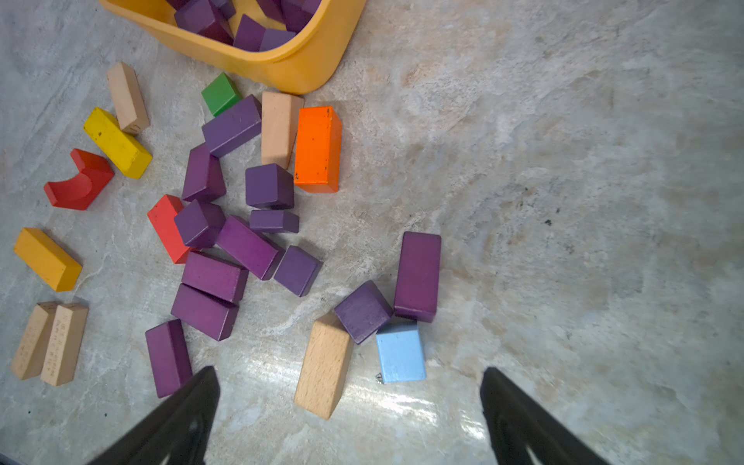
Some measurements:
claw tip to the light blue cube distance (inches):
4.2
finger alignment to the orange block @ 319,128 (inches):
left: 1.3, up: 2.5
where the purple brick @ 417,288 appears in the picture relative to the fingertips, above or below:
above
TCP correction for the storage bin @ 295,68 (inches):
left: 2.0, up: 4.1
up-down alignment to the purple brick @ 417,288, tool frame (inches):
down: 1.6
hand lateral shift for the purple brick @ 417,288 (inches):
right: 1.8
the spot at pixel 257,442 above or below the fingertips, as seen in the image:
below
